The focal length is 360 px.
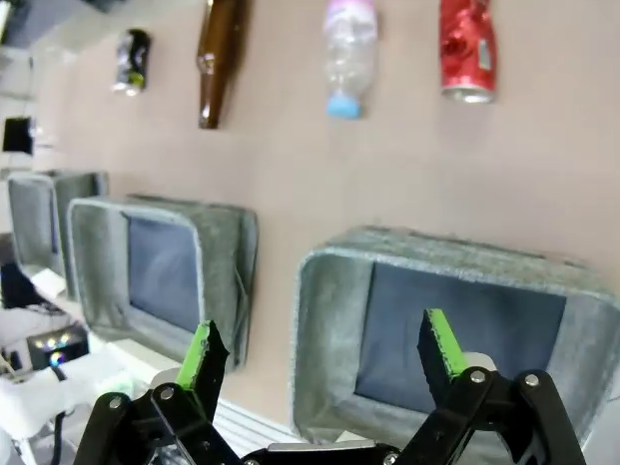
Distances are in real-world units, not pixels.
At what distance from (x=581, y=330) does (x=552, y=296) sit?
1.82 inches

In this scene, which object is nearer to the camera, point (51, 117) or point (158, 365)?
point (158, 365)

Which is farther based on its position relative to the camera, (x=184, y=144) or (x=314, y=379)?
(x=184, y=144)

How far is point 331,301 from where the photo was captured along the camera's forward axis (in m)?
0.366

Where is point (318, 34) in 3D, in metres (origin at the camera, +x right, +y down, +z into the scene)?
(0.010, -0.233, 0.385)

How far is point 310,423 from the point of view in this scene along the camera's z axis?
1.189ft

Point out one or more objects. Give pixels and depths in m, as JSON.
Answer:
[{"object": "red can", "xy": [468, 49], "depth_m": 0.278}, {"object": "CAN basket", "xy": [323, 292], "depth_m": 0.355}]

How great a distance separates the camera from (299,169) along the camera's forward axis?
1.354ft

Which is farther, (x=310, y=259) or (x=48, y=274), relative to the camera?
(x=48, y=274)

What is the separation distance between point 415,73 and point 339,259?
20.9 centimetres

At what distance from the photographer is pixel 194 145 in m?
0.481

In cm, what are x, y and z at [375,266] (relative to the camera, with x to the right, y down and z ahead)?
(6.9, 3.6, 37.6)

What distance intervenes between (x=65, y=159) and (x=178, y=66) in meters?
0.382

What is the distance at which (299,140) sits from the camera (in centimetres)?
40.9

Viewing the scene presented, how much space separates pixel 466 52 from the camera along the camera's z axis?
0.915 ft

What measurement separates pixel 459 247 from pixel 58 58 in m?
0.951

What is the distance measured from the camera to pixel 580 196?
0.919 ft

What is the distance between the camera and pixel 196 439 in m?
0.078
